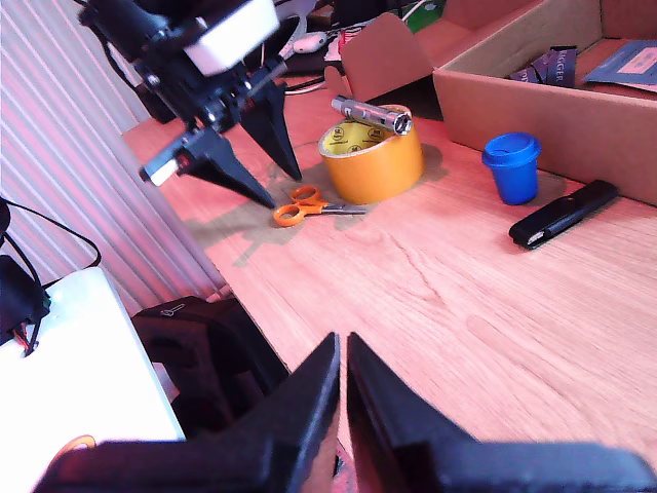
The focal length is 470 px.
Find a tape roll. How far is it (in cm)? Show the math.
Position in the image: (375, 164)
Opposite edges: (328, 167), (421, 149)
Apparent span = √((421 - 328)² + (167 - 149)²) = 95 px
Actual span ≈ 8.1 cm
Distance from the camera = focal length × actual span / apparent span = 470 × 8.1 / 95 = 40.1 cm
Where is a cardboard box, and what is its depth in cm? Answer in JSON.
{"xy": [596, 133], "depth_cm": 28.2}
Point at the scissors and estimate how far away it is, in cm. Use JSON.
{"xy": [306, 197], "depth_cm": 46.1}
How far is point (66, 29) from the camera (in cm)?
93.6
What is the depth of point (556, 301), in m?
0.259
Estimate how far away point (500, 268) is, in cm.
29.3
